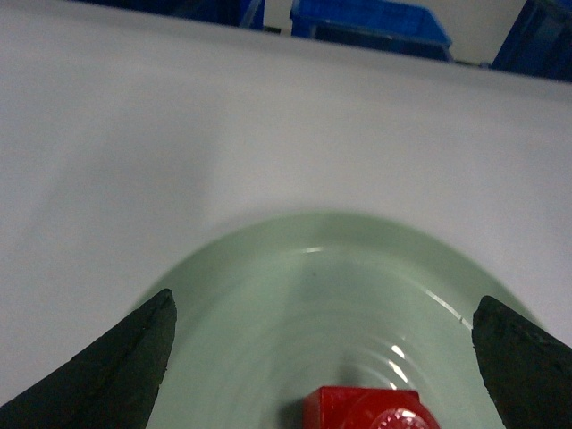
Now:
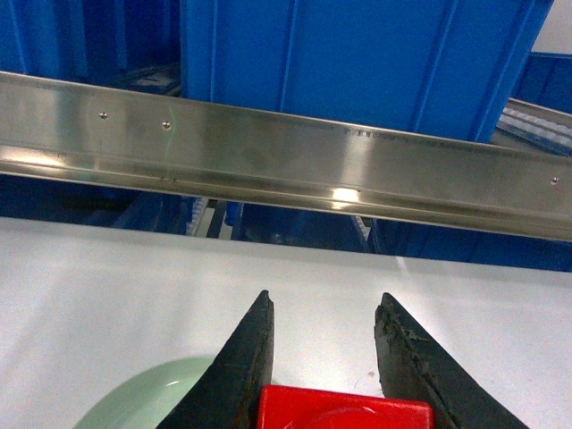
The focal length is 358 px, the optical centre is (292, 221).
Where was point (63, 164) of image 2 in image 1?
out of view
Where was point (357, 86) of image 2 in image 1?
out of view
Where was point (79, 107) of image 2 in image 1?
out of view
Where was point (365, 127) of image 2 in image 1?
out of view
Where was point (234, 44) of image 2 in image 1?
out of view
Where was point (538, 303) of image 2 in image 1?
out of view
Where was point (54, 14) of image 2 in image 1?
out of view
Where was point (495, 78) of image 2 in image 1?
out of view
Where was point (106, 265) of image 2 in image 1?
[155, 66]
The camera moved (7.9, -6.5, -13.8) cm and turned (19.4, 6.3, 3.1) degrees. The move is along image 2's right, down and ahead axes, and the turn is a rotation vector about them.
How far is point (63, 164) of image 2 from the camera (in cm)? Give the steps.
In image 1: out of view, so can't triangulate
Depth by eye ≈ 35.6 cm
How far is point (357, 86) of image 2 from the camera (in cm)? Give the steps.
In image 1: out of view, so can't triangulate
Depth by eye ≈ 33.1 cm
